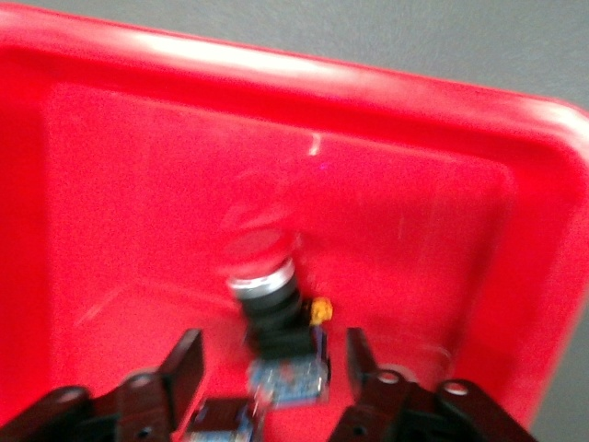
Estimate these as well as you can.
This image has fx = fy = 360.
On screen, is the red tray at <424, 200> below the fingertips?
No.
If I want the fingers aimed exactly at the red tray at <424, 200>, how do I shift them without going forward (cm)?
About 6.8 cm right and 7.3 cm up.
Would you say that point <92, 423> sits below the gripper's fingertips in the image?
Yes.
